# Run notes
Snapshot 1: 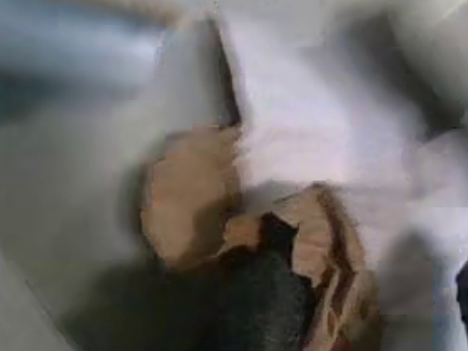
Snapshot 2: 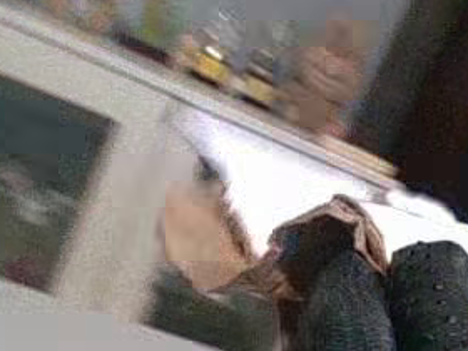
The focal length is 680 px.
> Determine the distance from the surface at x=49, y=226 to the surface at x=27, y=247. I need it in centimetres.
4.4 cm
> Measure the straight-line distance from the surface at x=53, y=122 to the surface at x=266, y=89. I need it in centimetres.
42.2 cm
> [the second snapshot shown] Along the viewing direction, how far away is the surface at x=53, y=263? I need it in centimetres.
101.4 cm
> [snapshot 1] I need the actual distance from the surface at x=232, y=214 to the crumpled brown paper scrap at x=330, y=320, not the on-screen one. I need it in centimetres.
2.7 cm
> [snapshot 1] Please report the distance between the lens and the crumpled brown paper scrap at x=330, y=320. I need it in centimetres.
9.5 cm
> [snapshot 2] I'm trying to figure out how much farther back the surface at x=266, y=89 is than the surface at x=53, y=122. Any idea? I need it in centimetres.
28.5 cm
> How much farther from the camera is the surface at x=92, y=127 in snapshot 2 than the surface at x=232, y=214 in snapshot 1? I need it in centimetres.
86.0 cm
